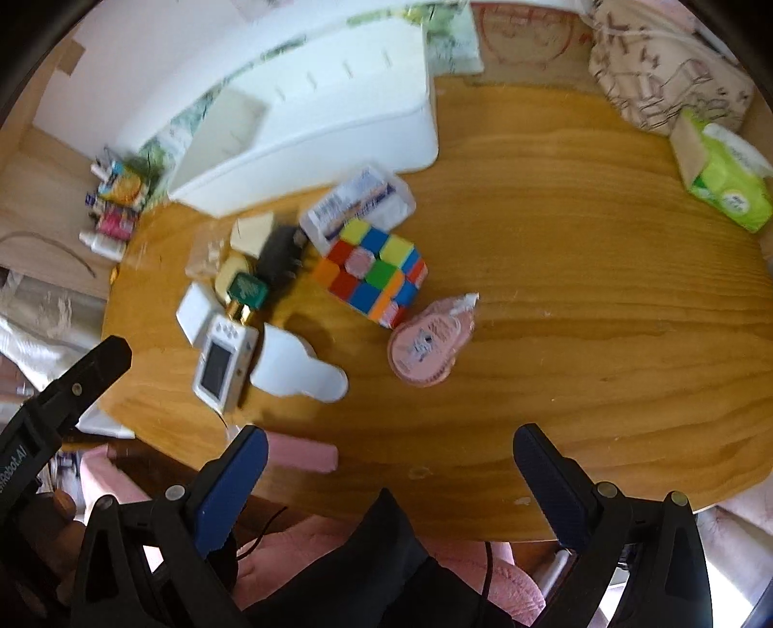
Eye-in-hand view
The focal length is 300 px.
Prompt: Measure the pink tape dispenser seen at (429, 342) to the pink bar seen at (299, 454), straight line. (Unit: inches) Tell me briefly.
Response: Roughly 5.2 inches.

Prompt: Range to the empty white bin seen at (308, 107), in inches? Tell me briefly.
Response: 12.1 inches or so.

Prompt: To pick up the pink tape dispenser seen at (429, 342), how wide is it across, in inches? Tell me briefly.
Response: Best guess: 1.6 inches.

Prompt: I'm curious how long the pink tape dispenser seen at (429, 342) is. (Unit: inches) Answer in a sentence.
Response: It's about 2.7 inches long.

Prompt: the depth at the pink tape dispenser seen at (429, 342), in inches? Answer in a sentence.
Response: It's roughly 7.9 inches from the lens.

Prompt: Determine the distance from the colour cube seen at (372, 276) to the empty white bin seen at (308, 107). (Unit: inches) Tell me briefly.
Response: Close to 13.0 inches.

